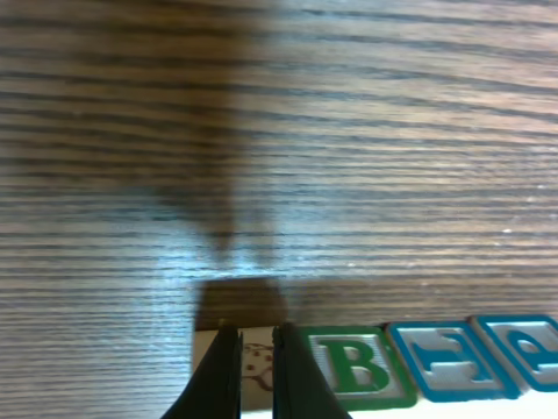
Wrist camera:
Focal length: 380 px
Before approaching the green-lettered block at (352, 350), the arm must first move 3.2 cm right and 1.8 cm down.
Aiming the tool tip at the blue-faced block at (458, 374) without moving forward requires 6.1 cm right and 1.9 cm down.
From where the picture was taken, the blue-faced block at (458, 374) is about 10.9 cm away.
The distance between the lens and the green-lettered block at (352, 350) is 11.6 cm.
